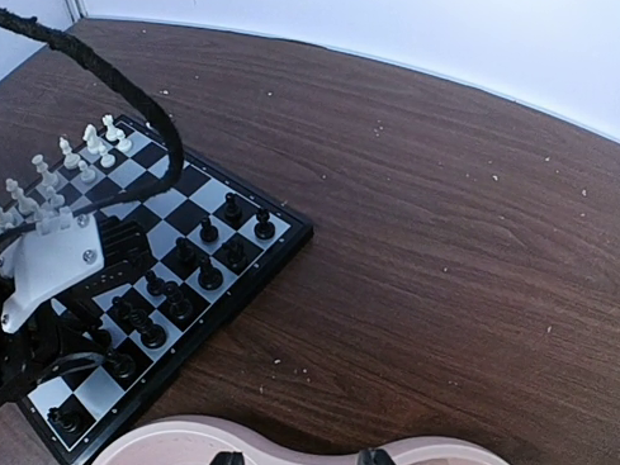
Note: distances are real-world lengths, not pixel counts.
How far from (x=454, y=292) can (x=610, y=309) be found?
0.162 m

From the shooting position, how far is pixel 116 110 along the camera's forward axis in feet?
1.635

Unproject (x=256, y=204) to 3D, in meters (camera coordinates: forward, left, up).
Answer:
(0.381, 0.047, 0.025)

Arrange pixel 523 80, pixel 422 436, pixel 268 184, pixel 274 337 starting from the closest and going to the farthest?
1. pixel 422 436
2. pixel 274 337
3. pixel 268 184
4. pixel 523 80

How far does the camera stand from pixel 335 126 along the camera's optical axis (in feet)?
1.539

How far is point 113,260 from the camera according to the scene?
20.6 centimetres

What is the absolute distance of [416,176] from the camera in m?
0.424

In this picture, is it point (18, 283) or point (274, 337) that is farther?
point (274, 337)

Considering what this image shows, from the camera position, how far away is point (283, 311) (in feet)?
1.104

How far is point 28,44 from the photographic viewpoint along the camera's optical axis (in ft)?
2.133

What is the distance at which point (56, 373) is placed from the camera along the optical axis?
0.255 meters

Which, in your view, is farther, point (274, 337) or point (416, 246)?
point (416, 246)

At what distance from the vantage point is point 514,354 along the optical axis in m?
0.311

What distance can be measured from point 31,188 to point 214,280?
0.836ft

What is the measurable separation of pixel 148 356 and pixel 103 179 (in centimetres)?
20.4

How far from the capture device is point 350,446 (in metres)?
0.273

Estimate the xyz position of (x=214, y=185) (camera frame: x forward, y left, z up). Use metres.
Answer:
(0.395, 0.089, 0.044)

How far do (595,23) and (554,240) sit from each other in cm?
28.6

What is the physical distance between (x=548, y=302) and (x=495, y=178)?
0.148 meters

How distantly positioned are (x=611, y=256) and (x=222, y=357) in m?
0.385

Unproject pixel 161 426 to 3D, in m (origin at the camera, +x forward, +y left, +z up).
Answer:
(0.233, 0.090, -0.118)

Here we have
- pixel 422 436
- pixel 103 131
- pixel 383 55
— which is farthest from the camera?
pixel 383 55

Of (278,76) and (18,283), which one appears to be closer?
(18,283)
